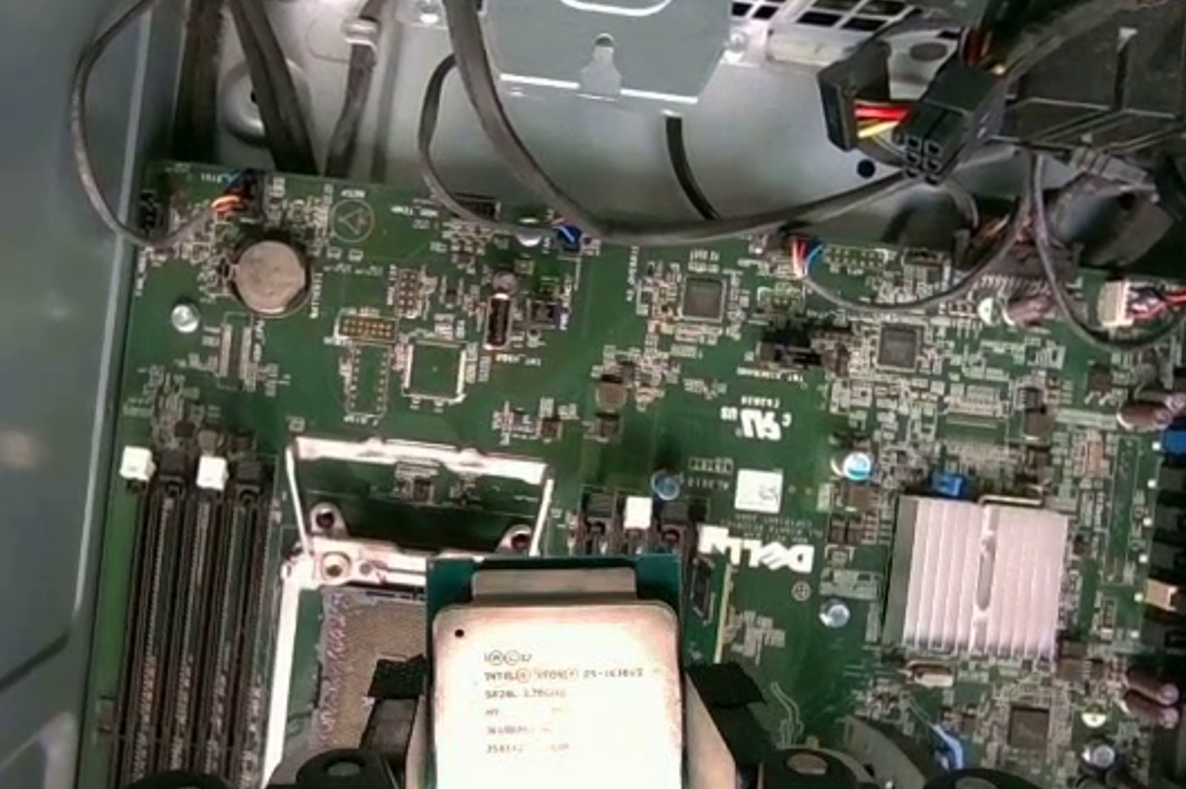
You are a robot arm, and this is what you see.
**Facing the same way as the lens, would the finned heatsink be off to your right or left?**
right

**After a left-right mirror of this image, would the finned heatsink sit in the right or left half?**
left

